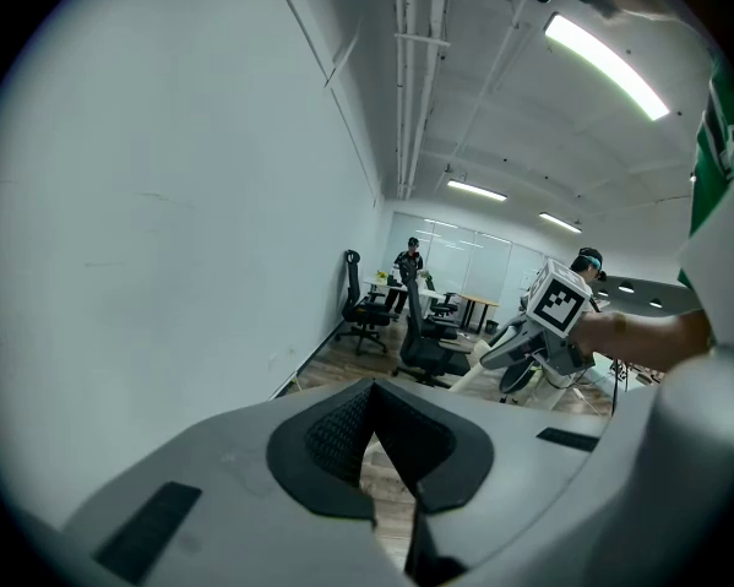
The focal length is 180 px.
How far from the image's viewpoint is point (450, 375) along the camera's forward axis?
1849mm

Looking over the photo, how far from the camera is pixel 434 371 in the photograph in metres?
1.26

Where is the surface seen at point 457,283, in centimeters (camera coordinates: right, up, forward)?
(222.1, 23.5, 425.9)

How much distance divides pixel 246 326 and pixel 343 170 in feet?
4.70

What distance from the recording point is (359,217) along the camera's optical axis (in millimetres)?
2301

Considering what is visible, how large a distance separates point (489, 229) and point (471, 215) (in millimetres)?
589

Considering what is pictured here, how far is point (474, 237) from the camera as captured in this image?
4.03m

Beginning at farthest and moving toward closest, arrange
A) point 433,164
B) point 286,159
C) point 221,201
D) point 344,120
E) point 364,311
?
point 433,164
point 364,311
point 344,120
point 286,159
point 221,201

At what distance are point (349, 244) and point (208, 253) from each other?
176.6 centimetres

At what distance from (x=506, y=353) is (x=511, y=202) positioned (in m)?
5.43

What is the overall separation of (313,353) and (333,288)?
70.9cm

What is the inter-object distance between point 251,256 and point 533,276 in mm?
5806

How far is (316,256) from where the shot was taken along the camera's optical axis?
1.38 metres

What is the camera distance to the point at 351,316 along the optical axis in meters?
2.15

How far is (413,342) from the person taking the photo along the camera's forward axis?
1.38 meters

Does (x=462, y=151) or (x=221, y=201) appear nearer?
(x=221, y=201)

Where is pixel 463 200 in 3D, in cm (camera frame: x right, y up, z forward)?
(237.0, 228.3, 393.4)

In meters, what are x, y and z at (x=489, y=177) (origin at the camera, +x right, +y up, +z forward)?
(2.599, 2.470, 3.100)

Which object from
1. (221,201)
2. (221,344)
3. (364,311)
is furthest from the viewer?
(364,311)

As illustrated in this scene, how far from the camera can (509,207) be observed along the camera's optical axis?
3721mm

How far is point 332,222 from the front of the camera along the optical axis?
151.3 cm

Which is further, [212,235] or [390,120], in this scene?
[390,120]

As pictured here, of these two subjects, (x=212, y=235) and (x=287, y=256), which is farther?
(x=287, y=256)
